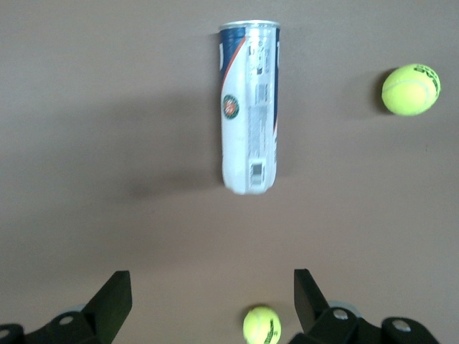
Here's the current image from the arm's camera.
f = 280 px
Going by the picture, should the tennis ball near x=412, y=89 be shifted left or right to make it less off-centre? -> left
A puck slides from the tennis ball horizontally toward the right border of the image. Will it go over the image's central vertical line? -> no
